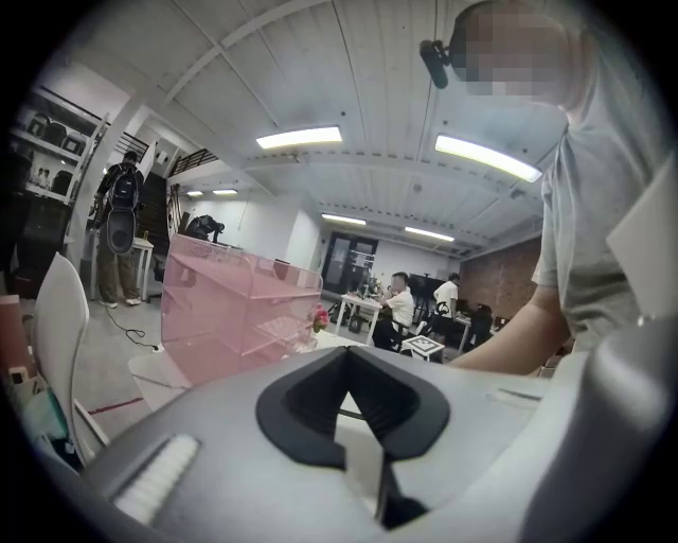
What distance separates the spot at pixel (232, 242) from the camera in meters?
approximately 4.11 m
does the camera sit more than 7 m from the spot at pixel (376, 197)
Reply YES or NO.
NO
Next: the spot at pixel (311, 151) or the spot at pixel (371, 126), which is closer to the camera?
the spot at pixel (371, 126)
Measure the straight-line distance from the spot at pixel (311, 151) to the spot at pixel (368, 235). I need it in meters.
approximately 2.84 m
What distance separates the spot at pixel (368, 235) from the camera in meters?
approximately 4.63 m
